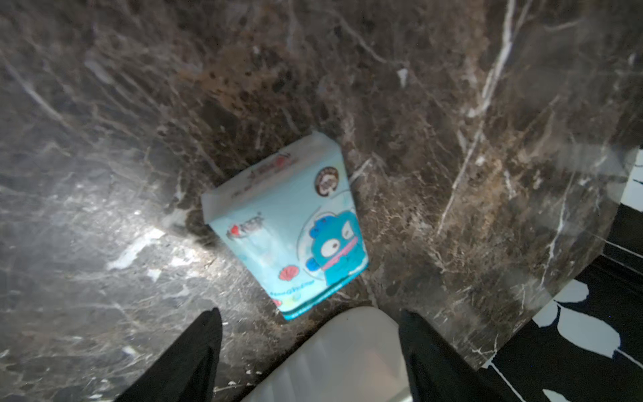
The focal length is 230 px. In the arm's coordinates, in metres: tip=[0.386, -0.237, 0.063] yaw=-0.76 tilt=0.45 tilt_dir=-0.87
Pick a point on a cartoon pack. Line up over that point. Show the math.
Cartoon pack: pixel (288, 226)
Going straight down, the gripper lands at: (304, 298)
Offset right in the image: about -0.005 m
Offset up in the image: about 0.040 m
Image right, in the arm's axes = (cos(yaw), sin(yaw)) = (cos(-0.76), sin(-0.76)) = (0.725, -0.689)
Image up, in the arm's axes = (-sin(yaw), cos(yaw)) = (0.689, 0.725)
Move = offset right * image right + offset up * image up = -0.005 * (0.725, -0.689) + 0.040 * (0.689, 0.725) = (0.024, 0.032) m
Goal = tip + move = (0.386, -0.237) + (0.024, 0.032) = (0.410, -0.205) m
Length of the move = sqrt(0.024^2 + 0.032^2) = 0.040 m
Lined up to begin with (within 0.02 m)? 0.040 >= 0.02, so no
